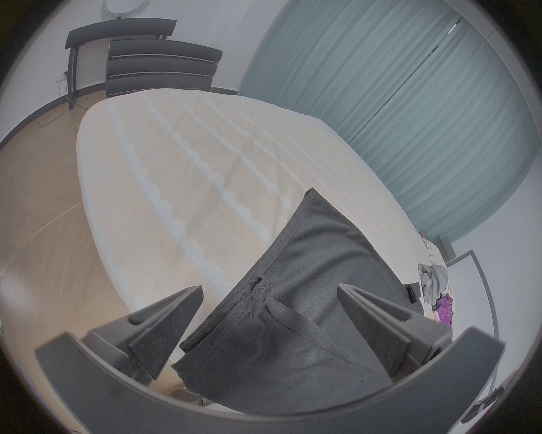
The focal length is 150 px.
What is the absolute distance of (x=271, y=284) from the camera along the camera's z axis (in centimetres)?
15.0

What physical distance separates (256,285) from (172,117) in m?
0.319

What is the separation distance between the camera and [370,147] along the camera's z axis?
117.7cm

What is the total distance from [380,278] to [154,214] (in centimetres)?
40.1

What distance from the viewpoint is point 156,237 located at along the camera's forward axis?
120 millimetres

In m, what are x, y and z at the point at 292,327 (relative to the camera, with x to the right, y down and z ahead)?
(0.022, 0.113, 0.128)

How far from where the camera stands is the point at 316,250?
7.94 inches

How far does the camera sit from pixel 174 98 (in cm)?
24.7

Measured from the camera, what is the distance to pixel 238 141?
0.876 ft

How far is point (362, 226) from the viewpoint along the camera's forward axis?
33.5cm

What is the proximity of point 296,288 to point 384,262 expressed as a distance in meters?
0.291

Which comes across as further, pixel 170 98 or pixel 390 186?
pixel 390 186

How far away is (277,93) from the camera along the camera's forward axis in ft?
4.677

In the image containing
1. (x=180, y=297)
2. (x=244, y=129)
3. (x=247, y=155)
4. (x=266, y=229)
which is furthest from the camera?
(x=244, y=129)

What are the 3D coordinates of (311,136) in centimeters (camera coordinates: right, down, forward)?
(16.5, -32.7, 54.0)

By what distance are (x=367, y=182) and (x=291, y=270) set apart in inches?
27.31

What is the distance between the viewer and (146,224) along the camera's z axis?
0.393 feet

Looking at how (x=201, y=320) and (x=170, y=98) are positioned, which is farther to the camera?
(x=170, y=98)

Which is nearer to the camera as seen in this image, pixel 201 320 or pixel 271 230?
pixel 201 320

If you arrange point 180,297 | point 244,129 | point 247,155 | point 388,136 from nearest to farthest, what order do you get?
point 180,297, point 247,155, point 244,129, point 388,136

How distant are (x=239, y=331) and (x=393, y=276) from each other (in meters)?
0.397

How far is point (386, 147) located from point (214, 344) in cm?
169.7

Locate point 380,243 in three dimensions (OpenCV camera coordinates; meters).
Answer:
(0.312, 0.074, 0.351)
